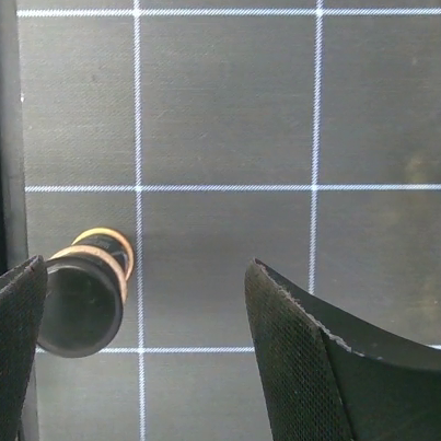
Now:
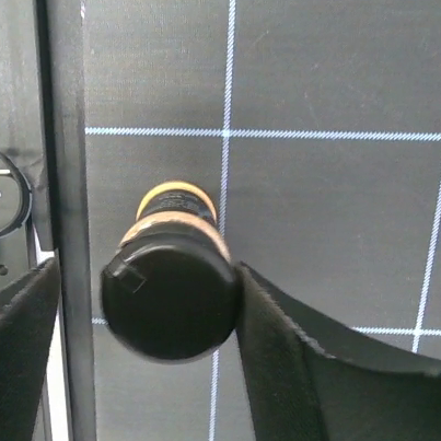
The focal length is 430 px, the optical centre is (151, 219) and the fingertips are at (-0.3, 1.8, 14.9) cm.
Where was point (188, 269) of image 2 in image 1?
[82, 282]
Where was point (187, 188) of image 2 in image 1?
[108, 233]
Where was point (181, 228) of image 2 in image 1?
[82, 254]
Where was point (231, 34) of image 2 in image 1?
[138, 112]
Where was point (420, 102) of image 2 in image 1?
[287, 161]
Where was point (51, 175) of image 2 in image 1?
out of view
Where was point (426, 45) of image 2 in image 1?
[286, 118]
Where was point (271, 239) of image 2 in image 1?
[181, 273]
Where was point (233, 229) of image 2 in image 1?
[149, 266]
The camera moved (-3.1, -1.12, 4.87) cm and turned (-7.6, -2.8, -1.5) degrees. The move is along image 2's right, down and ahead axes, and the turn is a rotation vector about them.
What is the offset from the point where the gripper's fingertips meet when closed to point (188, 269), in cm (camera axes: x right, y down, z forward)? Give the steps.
Match in image 1: (82, 282)
Lens distortion: small
With the camera's turn undone = (82, 282) rotated by (7.6, 2.8, 1.5) degrees = (103, 223)
Disparity in x = 103 - 188 = -85 px
Pixels from centre = 103 - 151 = -48 px
Depth = (focal length * move right - pixels from centre * move ahead) / disparity = (430 * (-3.1) - (-48) * 4.87) / (-85) = (-1333 - (-233.76)) / (-85) = -1099.24 / (-85) = 12.9 cm
Right of the camera = (x - centre x) * depth / focal length = (188 - 151) * 12.9 / 430 = 1.1 cm
Down from the camera = (y - centre y) * depth / focal length = (269 - 219) * 12.9 / 430 = 1.5 cm
Offset = (right, down, depth) - fingertips = (1.1, 1.5, 12.9) - (-0.3, 1.8, 14.9) = (1.4, -0.3, -2.0) cm
Would closing now pinch that exact spot? maybe
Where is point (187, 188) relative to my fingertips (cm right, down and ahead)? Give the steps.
Match in image 1: (108, 233)
Lens distortion: small
With the camera's turn undone = (108, 233) rotated by (7.6, 2.8, 1.5) degrees = (129, 175)
Disparity in x = 129 - 187 = -58 px
Pixels from centre = 129 - 151 = -22 px
Depth = (focal length * move right - pixels from centre * move ahead) / disparity = (430 * (-3.1) - (-22) * 4.87) / (-58) = (-1333 - (-107.14)) / (-58) = -1225.86 / (-58) = 21.1 cm
Right of the camera = (x - centre x) * depth / focal length = (187 - 151) * 21.1 / 430 = 1.8 cm
Down from the camera = (y - centre y) * depth / focal length = (188 - 219) * 21.1 / 430 = -1.5 cm
Offset = (right, down, depth) - fingertips = (1.8, -1.5, 21.1) - (-0.3, 1.8, 14.9) = (2.1, -3.3, 6.2) cm
Would closing now pinch that exact spot? no
